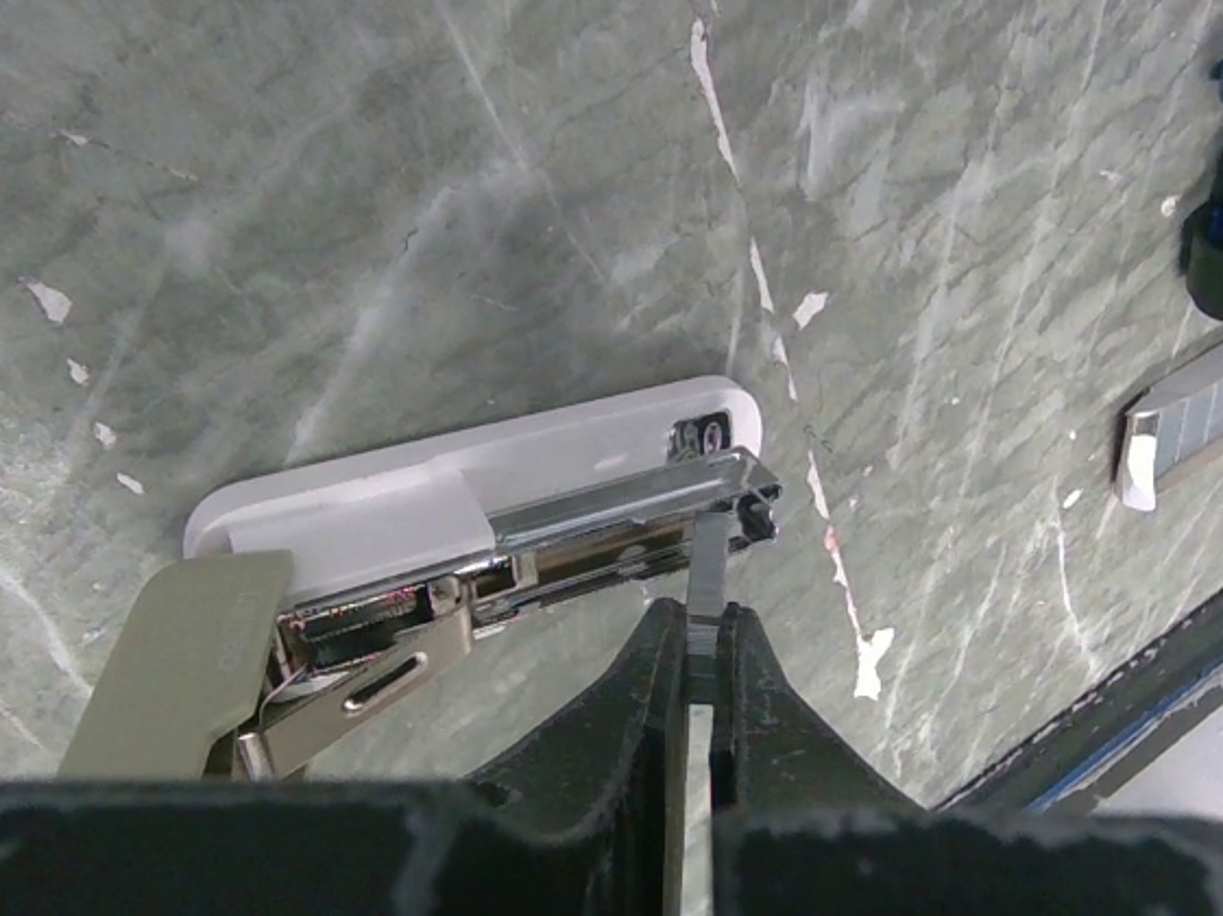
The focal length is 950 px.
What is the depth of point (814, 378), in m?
0.209
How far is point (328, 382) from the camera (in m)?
0.151
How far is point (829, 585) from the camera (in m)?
0.256
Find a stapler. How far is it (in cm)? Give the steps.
Position in the image: (369, 557)
Edge pixels: (81, 718), (744, 391)
Apparent size = √((744 - 81)² + (718 - 391)²) = 739 px
True size ≈ 12.0 cm
Depth = focal length · true size / apparent size = 950 · 12.0 / 739 = 15.4 cm
